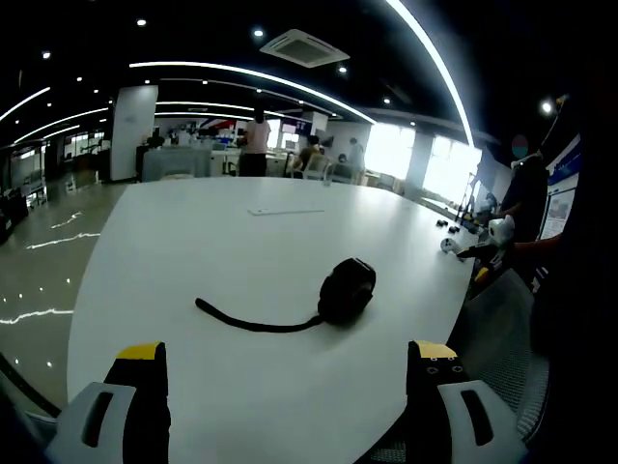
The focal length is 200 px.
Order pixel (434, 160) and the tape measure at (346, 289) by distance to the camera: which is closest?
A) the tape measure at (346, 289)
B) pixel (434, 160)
A
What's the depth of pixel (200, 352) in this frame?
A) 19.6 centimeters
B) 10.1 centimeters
A
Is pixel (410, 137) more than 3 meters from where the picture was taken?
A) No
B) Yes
B
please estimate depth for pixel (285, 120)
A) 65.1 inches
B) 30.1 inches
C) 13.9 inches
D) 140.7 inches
D
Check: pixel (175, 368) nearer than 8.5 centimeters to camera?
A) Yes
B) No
B
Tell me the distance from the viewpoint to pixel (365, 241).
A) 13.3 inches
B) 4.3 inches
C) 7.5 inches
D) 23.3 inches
D
